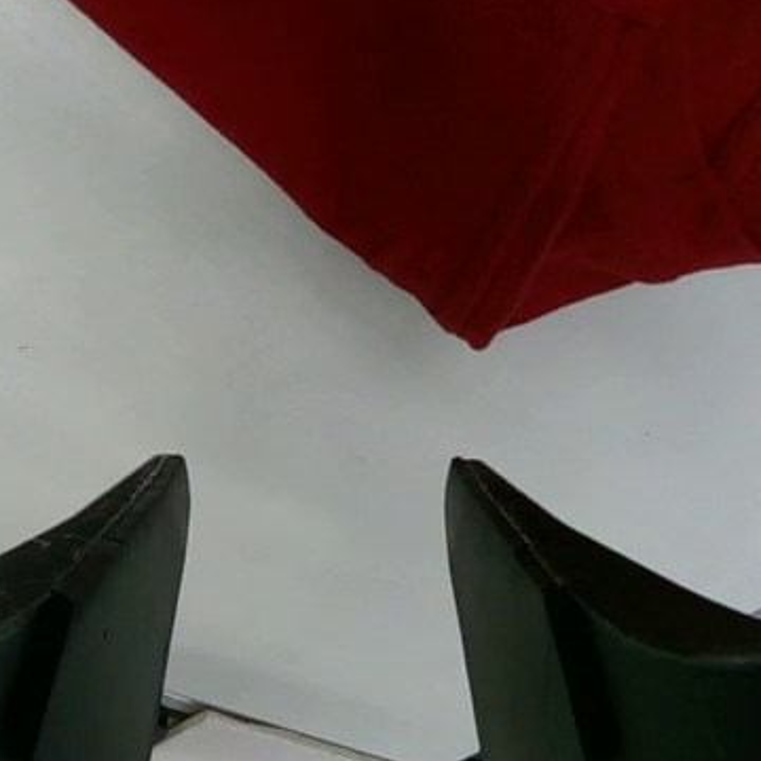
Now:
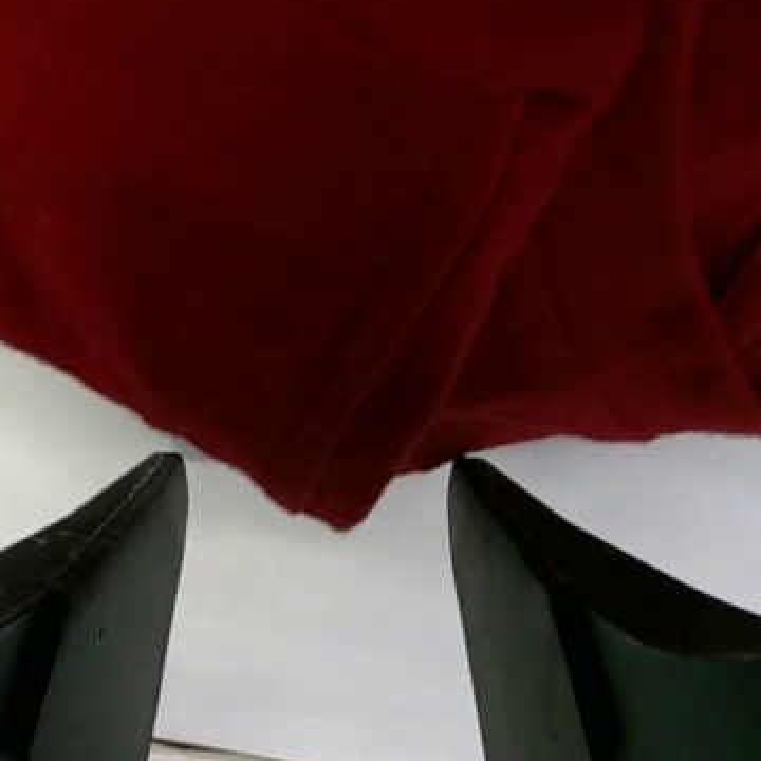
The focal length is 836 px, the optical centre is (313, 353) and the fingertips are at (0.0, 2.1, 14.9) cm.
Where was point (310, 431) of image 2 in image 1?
[474, 266]
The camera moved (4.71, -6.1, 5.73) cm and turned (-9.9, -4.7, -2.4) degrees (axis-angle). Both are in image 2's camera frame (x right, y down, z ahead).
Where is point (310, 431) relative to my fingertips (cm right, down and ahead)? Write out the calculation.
In image 1: (474, 266)
Lens distortion: small
Without the rotation = (474, 266) rotated by (9.9, 4.7, 2.4) degrees = (560, 121)
Disparity in y = 121 - 431 = -310 px
Pixels from centre = 121 - 353 = -232 px
Depth = (focal length * move down - pixels from centre * move ahead) / disparity = (836 * (-6.1) - (-232) * 5.73) / (-310) = (-5099.6 - (-1329.36)) / (-310) = -3770.24 / (-310) = 12.2 cm
Right of the camera = (x - centre x) * depth / focal length = (310 - 313) * 12.2 / 836 = 0.0 cm
Down from the camera = (y - centre y) * depth / focal length = (431 - 353) * 12.2 / 836 = 1.1 cm
Offset = (right, down, depth) - fingertips = (0.0, 1.1, 12.2) - (0.0, 2.1, 14.9) = (0.0, -1.0, -2.7) cm
Would closing now pinch that exact spot? no
